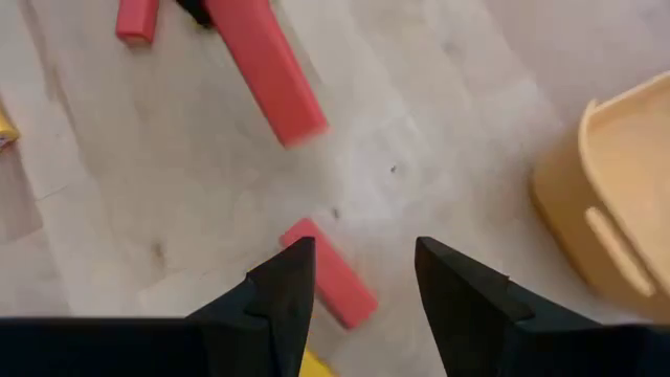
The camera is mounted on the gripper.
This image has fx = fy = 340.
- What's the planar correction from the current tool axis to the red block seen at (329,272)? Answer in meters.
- You'd move 0.016 m to the left and 0.067 m down.
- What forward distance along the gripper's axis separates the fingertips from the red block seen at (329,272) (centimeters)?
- Still 8.6 cm.
